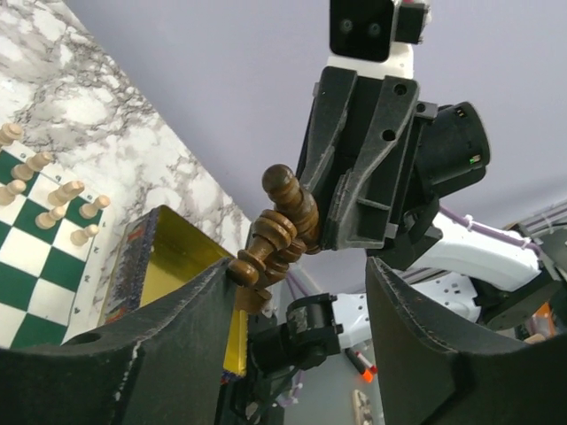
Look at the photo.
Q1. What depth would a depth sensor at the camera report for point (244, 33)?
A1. approximately 62.8 centimeters

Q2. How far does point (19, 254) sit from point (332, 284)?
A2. approximately 68.8 centimeters

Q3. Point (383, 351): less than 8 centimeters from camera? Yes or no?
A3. no

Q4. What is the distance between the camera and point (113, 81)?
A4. approximately 60.3 centimeters

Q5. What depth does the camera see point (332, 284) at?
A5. approximately 93.4 centimeters

